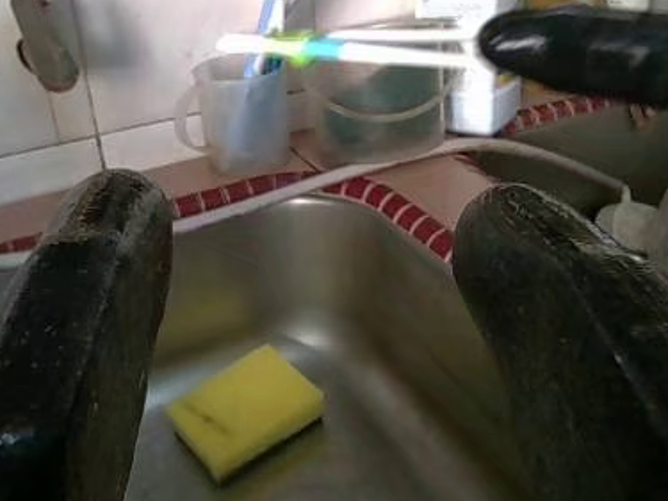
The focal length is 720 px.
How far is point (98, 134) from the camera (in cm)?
54.8
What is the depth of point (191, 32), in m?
0.549
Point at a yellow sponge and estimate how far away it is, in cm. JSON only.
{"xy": [255, 402], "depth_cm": 50.6}
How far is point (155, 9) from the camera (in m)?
0.532
